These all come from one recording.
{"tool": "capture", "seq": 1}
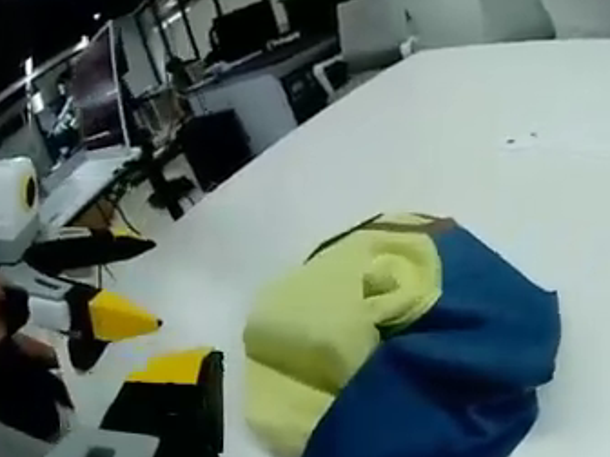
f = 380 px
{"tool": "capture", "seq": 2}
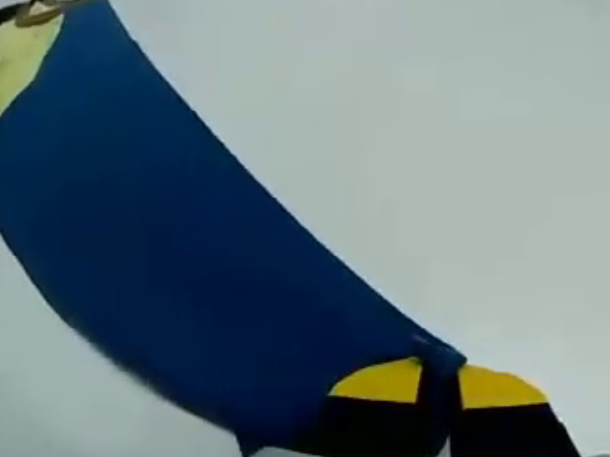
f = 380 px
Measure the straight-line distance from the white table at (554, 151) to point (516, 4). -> Close to 10.1 inches.
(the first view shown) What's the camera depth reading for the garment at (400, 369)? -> Approximately 7.5 inches.
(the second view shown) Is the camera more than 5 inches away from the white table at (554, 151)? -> yes
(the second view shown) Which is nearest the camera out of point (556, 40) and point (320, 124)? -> The nearer one is point (320, 124).
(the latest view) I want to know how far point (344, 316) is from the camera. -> Point (344, 316) sits about 5.0 inches away.
